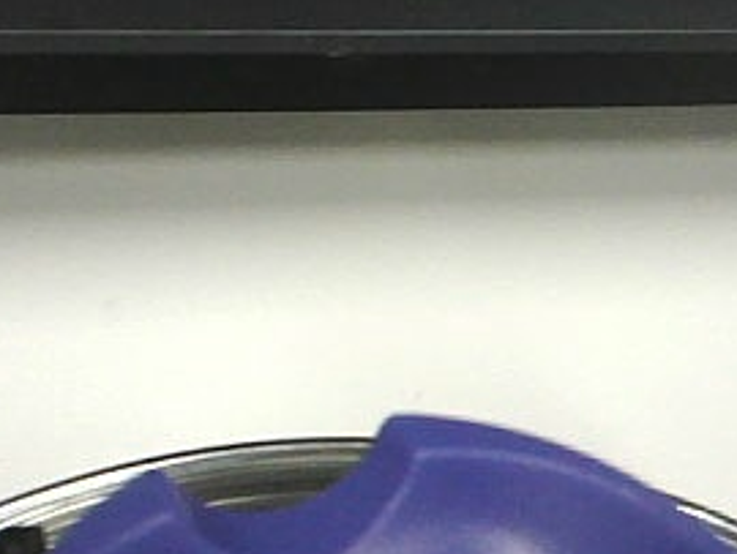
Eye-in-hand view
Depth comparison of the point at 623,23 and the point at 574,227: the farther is the point at 574,227.
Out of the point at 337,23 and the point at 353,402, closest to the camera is the point at 337,23.
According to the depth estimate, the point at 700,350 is 48 centimeters from the camera.
